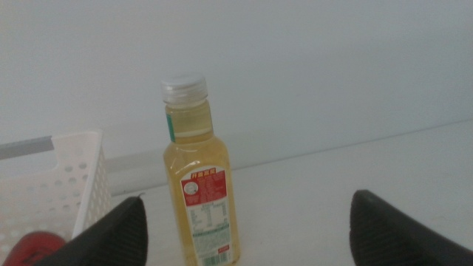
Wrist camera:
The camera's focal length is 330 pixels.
Which one are the fingertips closer to: the juice bottle seen at (201, 188) or the can seen at (29, 247)? Answer: The juice bottle.
How far forward along the gripper's axis does the dustbin seen at (70, 177) sit relative to the gripper's fingertips (mm)? Answer: 240 mm.
What lateral correction lines the TCP up with the dustbin seen at (70, 177) (mm)? Answer: Left: 193 mm.
